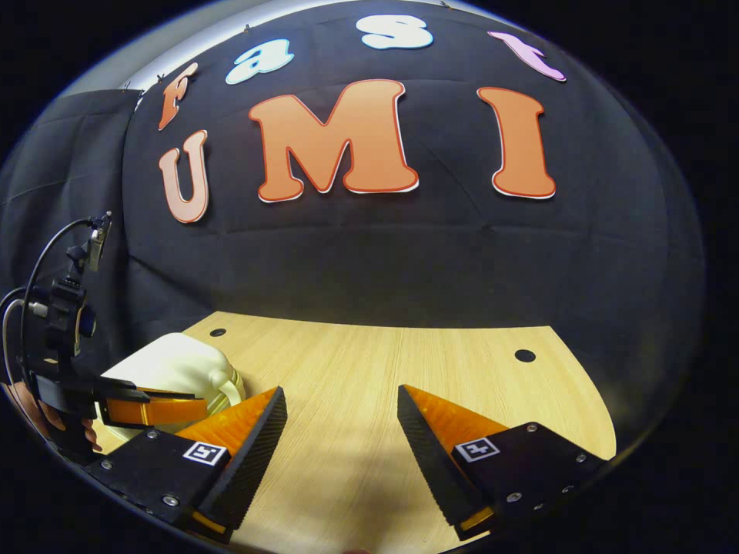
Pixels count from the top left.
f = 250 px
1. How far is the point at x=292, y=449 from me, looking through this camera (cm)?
about 28.2 cm
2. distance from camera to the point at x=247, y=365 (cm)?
about 48.5 cm
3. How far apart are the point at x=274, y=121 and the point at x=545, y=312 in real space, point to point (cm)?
about 85.1 cm
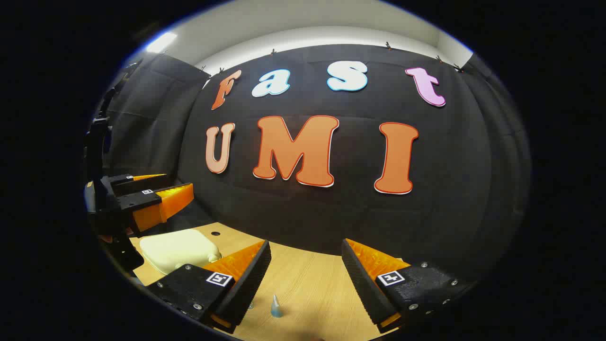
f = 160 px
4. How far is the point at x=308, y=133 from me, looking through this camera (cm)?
about 57.3 cm
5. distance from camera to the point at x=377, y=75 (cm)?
about 48.3 cm
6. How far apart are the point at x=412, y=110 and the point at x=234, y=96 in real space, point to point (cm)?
about 92.2 cm
